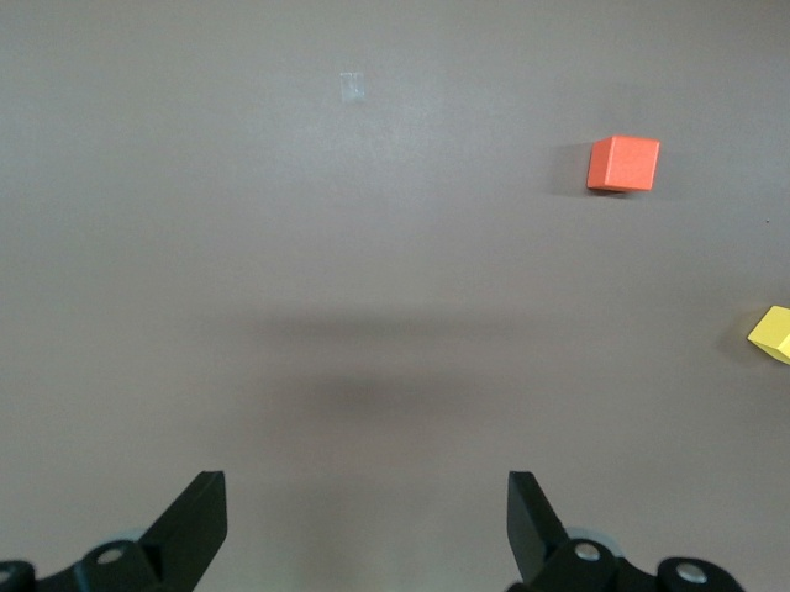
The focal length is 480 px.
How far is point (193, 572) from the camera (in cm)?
12.4
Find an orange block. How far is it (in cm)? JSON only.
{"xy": [623, 160], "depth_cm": 47.6}
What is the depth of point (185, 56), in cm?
48.8
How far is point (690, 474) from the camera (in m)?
0.59
